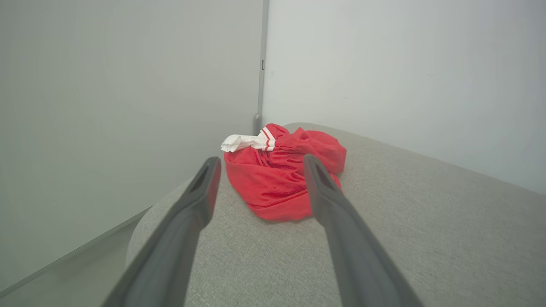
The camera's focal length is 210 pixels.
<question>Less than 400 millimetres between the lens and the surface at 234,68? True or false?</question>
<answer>false</answer>
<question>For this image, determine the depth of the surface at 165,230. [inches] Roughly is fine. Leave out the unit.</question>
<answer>3</answer>
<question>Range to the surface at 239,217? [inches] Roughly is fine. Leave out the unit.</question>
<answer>11</answer>
